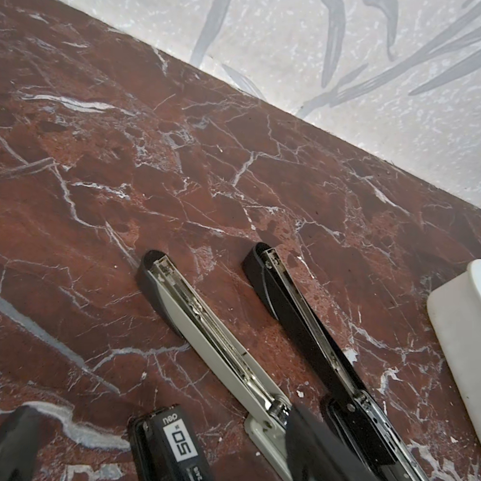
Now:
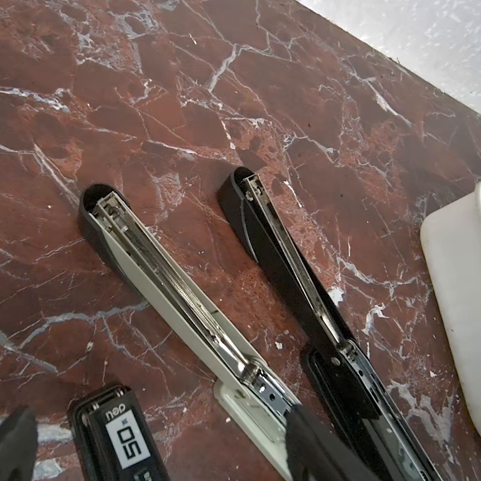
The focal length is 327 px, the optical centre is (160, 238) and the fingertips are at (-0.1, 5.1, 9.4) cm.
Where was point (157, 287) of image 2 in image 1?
[198, 330]
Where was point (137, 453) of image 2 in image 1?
[188, 451]
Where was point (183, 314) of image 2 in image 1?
[219, 352]
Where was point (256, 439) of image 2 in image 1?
[282, 470]
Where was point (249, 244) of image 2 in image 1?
[270, 304]
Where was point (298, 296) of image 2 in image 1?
[314, 348]
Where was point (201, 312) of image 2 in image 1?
[233, 354]
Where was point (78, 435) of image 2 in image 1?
[136, 445]
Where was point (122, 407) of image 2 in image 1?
[174, 416]
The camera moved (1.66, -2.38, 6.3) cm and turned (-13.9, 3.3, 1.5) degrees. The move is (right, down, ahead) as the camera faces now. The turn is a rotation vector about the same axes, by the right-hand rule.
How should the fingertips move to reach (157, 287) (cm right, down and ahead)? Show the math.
Match in image 1: (198, 330)
Lens distortion: small, but non-square pixels can throw off triangulation
Depth ≈ 19.1 cm
Right of the camera ≈ -0.2 cm
Down from the camera ≈ 2.7 cm
Offset = (right, down, depth) - fingertips = (-0.2, 2.7, 19.1) - (-0.1, 5.1, 9.4) = (-0.1, -2.4, 9.7) cm
If I closed now, would that point be between the fingertips? no
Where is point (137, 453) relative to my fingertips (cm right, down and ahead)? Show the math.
Match in image 1: (188, 451)
Lens distortion: small
Corrected for the turn = (188, 451) rotated by (13.9, -3.3, -1.5) degrees = (171, 351)
Disparity in y = 351 - 453 = -102 px
Pixels from centre = 351 - 238 = 113 px
Depth = (focal length × move down - pixels from centre × move ahead) / disparity = (327 × (-2.38) - 113 × 6.3) / (-102) = (-778.26 - 711.9) / (-102) = -1490.16 / (-102) = 14.6 cm
Right of the camera ≈ -1.0 cm
Down from the camera ≈ 9.0 cm
Offset = (right, down, depth) - fingertips = (-1.0, 9.0, 14.6) - (-0.1, 5.1, 9.4) = (-0.9, 3.9, 5.2) cm
If I closed now, would that point be between the fingertips? no
